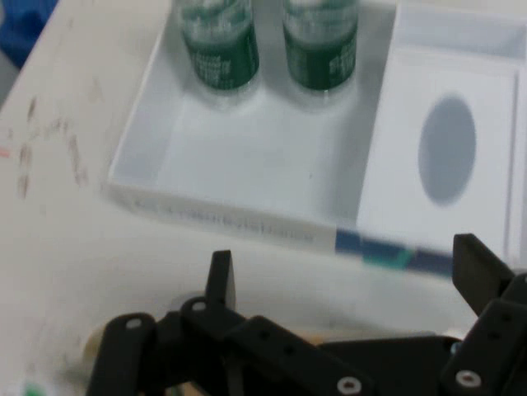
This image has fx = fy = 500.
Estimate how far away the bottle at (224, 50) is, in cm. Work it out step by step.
Physical size ≈ 5.6 cm
Opposite edges: (189, 55), (256, 46)
Size in pixels = √((256 - 189)² + (55 - 46)²) = 68 px
Depth = focal length · physical size / size in pixels = 500 · 5.6 / 68 = 41.2 cm
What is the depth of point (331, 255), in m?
0.422
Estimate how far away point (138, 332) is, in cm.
12.4
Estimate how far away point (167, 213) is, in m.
0.422
